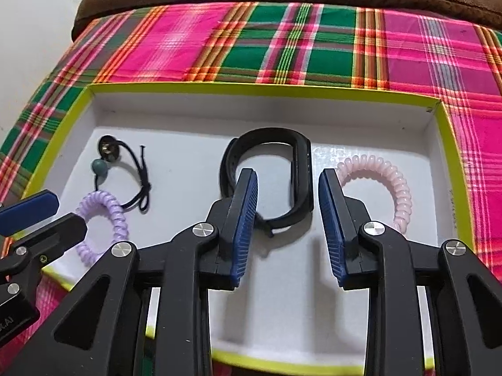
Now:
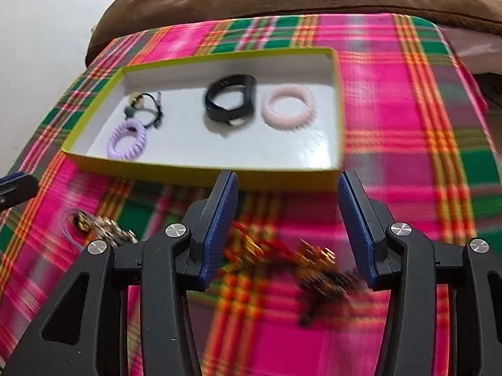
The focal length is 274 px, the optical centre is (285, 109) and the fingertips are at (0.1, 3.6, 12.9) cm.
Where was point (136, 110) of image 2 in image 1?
[110, 164]
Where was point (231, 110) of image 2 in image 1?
[276, 219]
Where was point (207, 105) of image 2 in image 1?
[225, 184]
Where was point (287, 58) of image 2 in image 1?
[360, 104]
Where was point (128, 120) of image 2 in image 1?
[96, 190]
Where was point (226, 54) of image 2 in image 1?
[252, 78]
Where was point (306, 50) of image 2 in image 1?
[391, 95]
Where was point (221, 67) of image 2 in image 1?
[245, 104]
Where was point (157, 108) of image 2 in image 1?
[140, 173]
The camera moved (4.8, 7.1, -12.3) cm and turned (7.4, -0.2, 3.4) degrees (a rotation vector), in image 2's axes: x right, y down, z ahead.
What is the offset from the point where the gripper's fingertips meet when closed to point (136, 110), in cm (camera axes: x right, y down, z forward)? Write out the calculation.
Match in image 1: (110, 164)
Lens distortion: too large to triangulate
Depth ~ 29.2 cm
Right of the camera ~ -17.8 cm
Down from the camera ~ 0.1 cm
Offset = (right, down, depth) - fingertips = (-17.8, 0.1, 29.2) - (0.1, 3.6, 12.9) = (-17.9, -3.5, 16.3) cm
Would closing now pinch that exact spot? no
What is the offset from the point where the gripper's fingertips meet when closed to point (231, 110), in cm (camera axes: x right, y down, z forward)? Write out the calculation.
Match in image 1: (276, 219)
Lens distortion: small
Without the rotation = (276, 219) rotated by (-7.4, 0.2, -3.4) degrees = (284, 263)
Disparity in y = 263 - 110 = 153 px
Pixels from centre = 263 - 109 = 154 px
Depth = (focal length * move down - pixels from centre * move ahead) / disparity = (274 * 7.1 - 154 * (-12.3)) / 153 = (1945.4 - (-1894.2)) / 153 = 3839.6 / 153 = 25.1 cm
Right of the camera = (x - centre x) * depth / focal length = (231 - 285) * 25.1 / 274 = -4.9 cm
Down from the camera = (y - centre y) * depth / focal length = (110 - 109) * 25.1 / 274 = 0.1 cm
Offset = (right, down, depth) - fingertips = (-4.9, 0.1, 25.1) - (0.1, 3.6, 12.9) = (-5.0, -3.5, 12.2) cm
Would closing now pinch that exact spot? no
